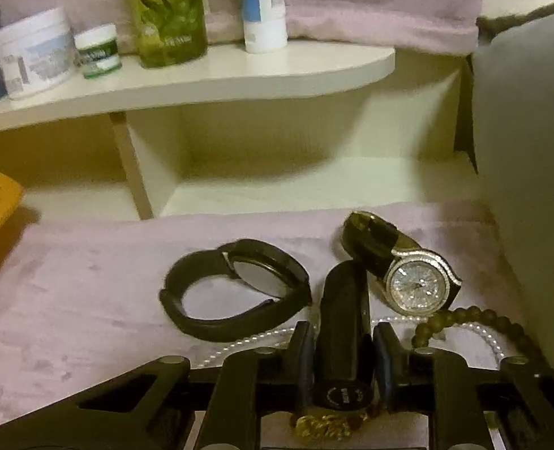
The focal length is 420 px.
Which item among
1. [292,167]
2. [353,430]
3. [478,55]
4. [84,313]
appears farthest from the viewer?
[292,167]

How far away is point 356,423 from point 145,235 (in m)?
0.185

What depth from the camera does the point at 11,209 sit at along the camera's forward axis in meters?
0.264

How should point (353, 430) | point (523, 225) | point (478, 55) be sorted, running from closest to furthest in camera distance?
point (353, 430)
point (523, 225)
point (478, 55)

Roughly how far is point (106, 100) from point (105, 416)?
0.221 meters

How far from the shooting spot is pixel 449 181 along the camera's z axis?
11.84 inches

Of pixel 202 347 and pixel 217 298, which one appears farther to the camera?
pixel 217 298

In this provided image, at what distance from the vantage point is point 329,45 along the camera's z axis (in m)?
0.259

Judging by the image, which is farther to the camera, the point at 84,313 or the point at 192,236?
the point at 192,236

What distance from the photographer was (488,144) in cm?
23.0

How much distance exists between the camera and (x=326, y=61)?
0.235m

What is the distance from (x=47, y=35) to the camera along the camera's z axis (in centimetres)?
25.6

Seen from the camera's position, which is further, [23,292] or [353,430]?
[23,292]

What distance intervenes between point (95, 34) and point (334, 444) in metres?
0.288

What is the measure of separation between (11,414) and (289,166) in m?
0.267

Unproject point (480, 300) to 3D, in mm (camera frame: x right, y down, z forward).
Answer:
(103, 39, 198)

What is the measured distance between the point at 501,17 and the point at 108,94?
26.6 cm

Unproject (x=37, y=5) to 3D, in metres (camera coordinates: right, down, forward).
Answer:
(-0.207, -0.178, 0.278)

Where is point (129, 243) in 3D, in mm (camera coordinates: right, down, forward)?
(-99, 12, 272)

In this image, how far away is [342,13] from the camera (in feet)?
0.847

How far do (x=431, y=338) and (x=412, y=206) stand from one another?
0.107 m

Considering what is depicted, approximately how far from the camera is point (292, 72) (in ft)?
0.731

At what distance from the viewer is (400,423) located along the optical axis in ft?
0.510
